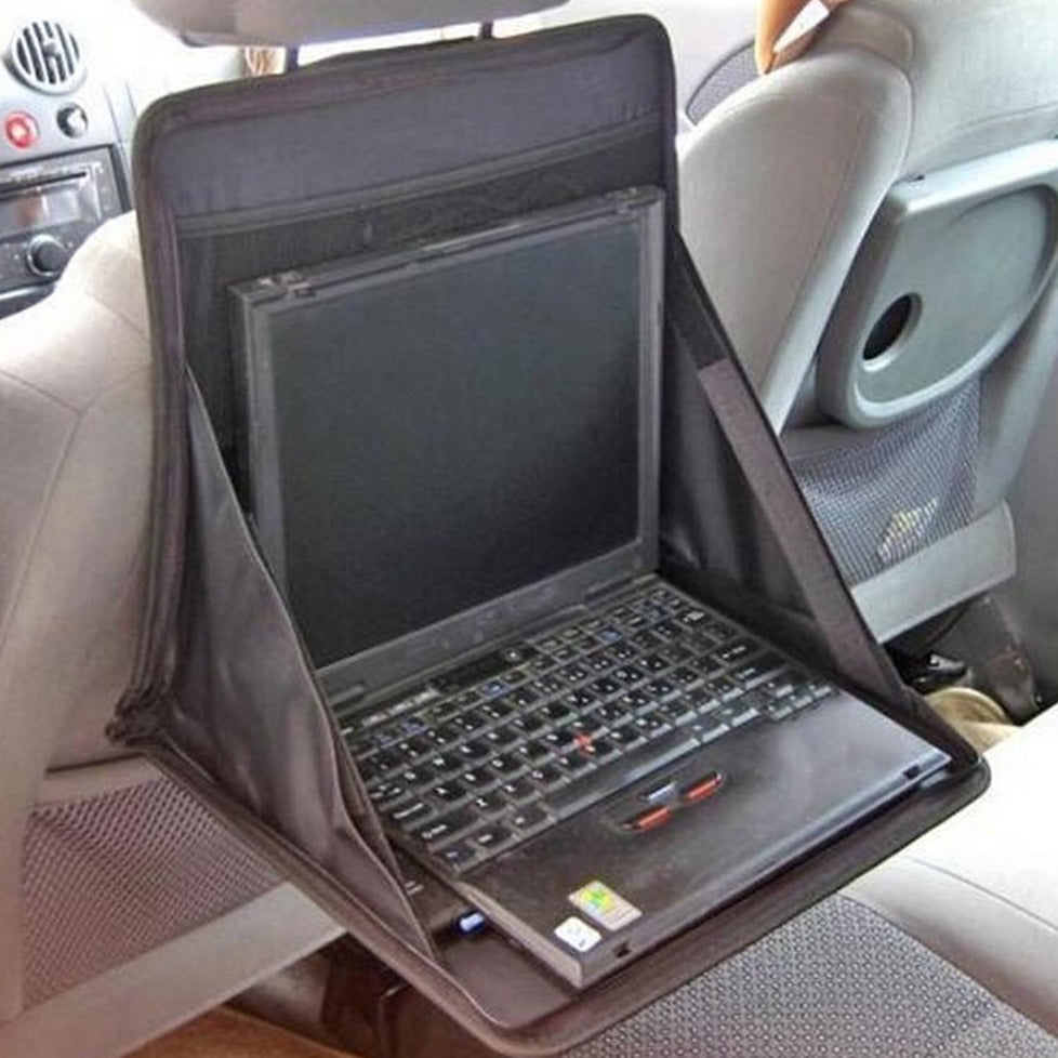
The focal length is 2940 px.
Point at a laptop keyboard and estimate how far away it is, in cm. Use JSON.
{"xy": [564, 721], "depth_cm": 159.1}
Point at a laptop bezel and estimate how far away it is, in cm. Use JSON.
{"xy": [430, 256], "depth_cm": 155.5}
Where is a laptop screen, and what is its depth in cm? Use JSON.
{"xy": [450, 420], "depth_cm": 159.7}
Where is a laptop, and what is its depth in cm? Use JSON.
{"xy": [533, 589], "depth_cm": 167.9}
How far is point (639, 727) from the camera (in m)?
1.588
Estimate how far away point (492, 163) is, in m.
1.594
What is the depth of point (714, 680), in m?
1.634
